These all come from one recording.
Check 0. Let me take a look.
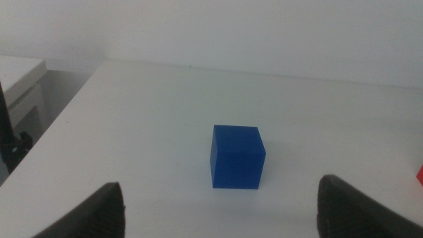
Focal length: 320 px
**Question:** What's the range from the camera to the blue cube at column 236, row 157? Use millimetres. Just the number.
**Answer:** 317

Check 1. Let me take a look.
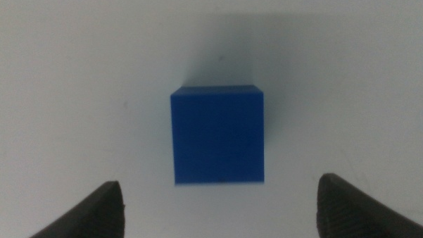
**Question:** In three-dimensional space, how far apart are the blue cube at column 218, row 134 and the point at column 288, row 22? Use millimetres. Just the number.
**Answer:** 96

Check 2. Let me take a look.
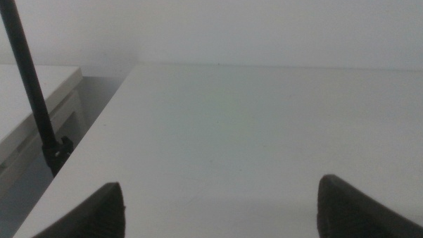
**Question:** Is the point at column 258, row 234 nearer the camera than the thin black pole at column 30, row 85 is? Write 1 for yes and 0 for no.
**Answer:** 1

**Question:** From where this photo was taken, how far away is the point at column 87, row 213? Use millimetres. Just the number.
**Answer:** 90

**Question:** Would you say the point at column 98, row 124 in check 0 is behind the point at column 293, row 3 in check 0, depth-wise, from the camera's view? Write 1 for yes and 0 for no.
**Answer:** 0

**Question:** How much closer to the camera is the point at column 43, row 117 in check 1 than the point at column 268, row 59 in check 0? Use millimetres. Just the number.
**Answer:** 396

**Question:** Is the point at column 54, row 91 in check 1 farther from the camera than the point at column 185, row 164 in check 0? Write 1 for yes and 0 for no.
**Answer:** 0

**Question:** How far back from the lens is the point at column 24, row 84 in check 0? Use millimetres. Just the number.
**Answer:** 564

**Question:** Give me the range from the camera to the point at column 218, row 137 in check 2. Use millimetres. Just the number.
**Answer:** 422

